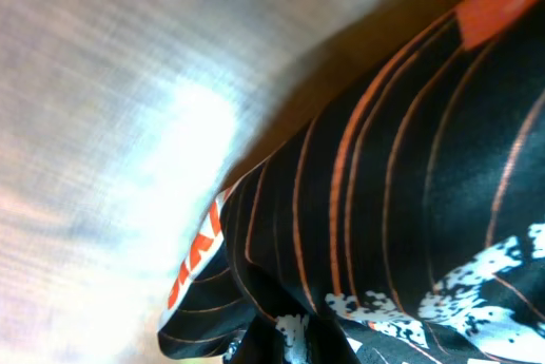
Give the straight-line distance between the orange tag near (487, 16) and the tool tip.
about 8.3 cm
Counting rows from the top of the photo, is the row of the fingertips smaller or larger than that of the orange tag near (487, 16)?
larger
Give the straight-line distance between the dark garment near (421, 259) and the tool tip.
about 3.9 cm
